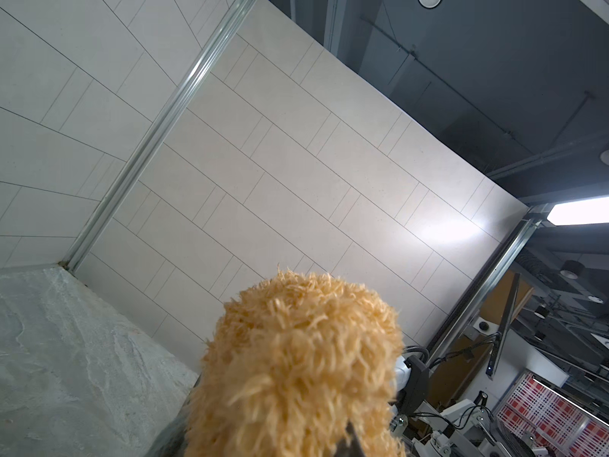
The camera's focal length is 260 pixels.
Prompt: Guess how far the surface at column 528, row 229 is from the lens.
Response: Around 0.773 meters

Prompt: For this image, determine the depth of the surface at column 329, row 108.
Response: Around 0.803 meters

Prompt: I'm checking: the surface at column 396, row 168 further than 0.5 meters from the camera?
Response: Yes

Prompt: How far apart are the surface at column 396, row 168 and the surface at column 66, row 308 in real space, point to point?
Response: Around 0.945 meters

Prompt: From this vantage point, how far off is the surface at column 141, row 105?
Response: Around 0.694 meters

